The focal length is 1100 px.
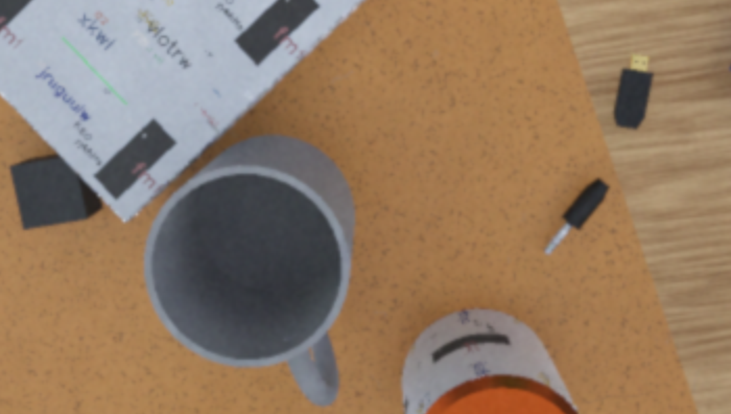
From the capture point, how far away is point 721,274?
0.536m

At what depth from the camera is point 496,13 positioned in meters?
0.516

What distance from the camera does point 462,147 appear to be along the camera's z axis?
0.527 meters

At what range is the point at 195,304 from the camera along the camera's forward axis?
18.29 inches

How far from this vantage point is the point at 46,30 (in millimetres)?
454

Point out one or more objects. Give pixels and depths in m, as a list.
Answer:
- cube (53, 193): 0.501 m
- mug (257, 260): 0.532 m
- plug (579, 210): 0.520 m
